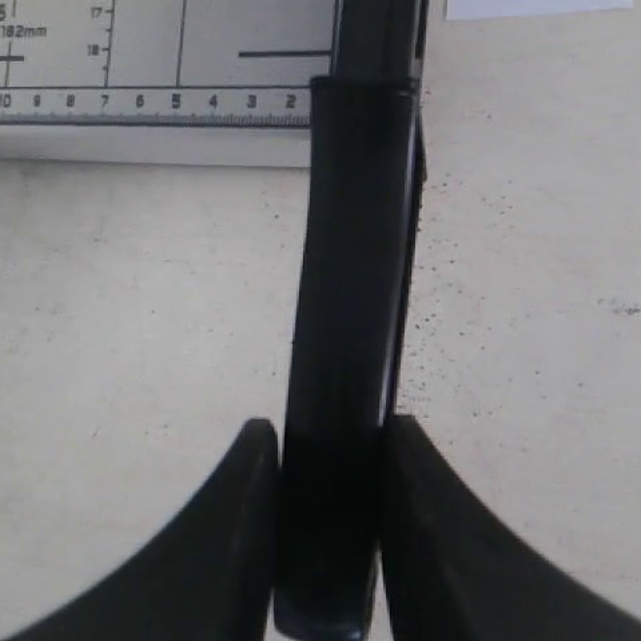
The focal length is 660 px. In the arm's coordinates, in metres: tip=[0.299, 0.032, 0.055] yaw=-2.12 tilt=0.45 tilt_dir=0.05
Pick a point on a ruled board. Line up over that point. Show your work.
Ruled board: pixel (107, 80)
Spot straight below the gripper: (327, 467)
Offset right in the picture ≈ -0.068 m
Offset up in the picture ≈ 0.085 m
Picture right, in the arm's axes = (cos(yaw), sin(yaw)) = (cos(-2.12), sin(-2.12)) = (-0.522, -0.853)
Picture up, in the arm's axes = (-sin(yaw), cos(yaw)) = (0.853, -0.522)
Move = offset right · picture right + offset up · picture up = -0.068 · (-0.522, -0.853) + 0.085 · (0.853, -0.522) = (0.108, 0.014) m
Goal = tip + move = (0.299, 0.032) + (0.108, 0.014) = (0.407, 0.046) m
Length of the move = √(0.108² + 0.014²) = 0.109 m
Lined up to begin with (within 0.02 m)? 0.109 ≥ 0.02, so no
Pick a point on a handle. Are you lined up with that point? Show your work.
Handle: pixel (346, 267)
Spot straight below the gripper: (327, 467)
Offset right in the picture ≈ 0.006 m
Offset up in the picture ≈ 0.035 m
Picture right, in the arm's axes = (cos(yaw), sin(yaw)) = (cos(-2.12), sin(-2.12)) = (-0.522, -0.853)
Picture up, in the arm's axes = (-sin(yaw), cos(yaw)) = (0.853, -0.522)
Move = offset right · picture right + offset up · picture up = 0.006 · (-0.522, -0.853) + 0.035 · (0.853, -0.522) = (0.027, -0.023) m
Goal = tip + move = (0.299, 0.032) + (0.027, -0.023) = (0.326, 0.009) m
Length of the move = √(0.027² + (-0.023)²) = 0.035 m
Lined up (within 0.02 m)? 0.035 ≥ 0.02, so no
